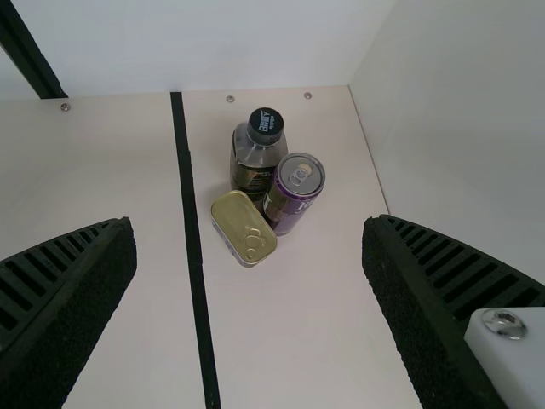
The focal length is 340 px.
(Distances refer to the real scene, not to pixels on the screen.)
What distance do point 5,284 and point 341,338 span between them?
444mm

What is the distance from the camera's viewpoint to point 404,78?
47.5 cm

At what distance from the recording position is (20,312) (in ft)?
0.228

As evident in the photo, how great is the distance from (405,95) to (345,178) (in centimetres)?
15.4

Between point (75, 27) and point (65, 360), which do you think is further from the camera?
point (75, 27)

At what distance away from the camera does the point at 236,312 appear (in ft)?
1.464

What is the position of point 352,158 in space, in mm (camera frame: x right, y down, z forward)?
(136, -78, 571)

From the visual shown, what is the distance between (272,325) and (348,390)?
13.0 centimetres

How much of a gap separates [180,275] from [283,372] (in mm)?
184

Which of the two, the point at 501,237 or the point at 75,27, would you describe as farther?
the point at 75,27

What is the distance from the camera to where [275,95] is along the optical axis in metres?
0.591

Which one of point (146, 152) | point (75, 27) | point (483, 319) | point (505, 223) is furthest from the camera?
point (146, 152)

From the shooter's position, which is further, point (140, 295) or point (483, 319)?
point (140, 295)

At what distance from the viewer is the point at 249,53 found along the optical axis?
1.682 feet

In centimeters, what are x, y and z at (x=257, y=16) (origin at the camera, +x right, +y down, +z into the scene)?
(-2.1, -25.6, 45.5)

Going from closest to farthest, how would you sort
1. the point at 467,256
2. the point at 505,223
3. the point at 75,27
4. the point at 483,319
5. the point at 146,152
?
the point at 483,319 < the point at 467,256 < the point at 505,223 < the point at 75,27 < the point at 146,152

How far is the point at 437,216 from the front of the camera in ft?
1.460

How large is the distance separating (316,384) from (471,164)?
0.332m

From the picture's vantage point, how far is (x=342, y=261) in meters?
0.500

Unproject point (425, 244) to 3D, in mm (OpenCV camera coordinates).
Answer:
(43, 11, 93)

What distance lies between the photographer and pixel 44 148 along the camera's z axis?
0.484m

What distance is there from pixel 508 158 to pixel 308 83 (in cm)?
36.5

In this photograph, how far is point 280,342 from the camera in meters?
0.442
